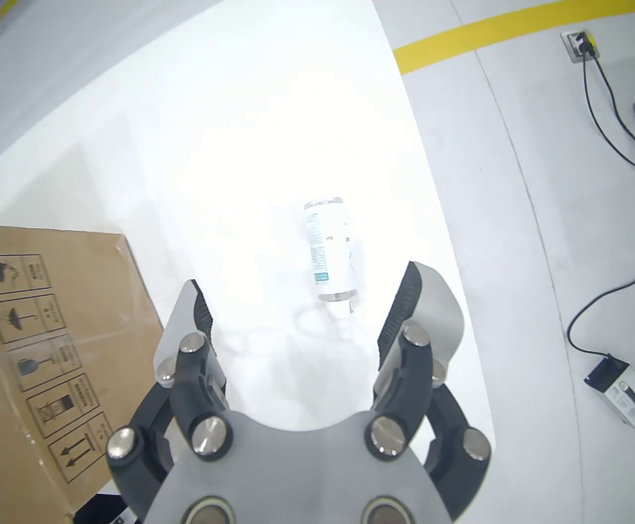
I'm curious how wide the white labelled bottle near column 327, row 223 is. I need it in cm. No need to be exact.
4cm.

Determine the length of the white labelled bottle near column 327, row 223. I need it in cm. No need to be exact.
11cm.

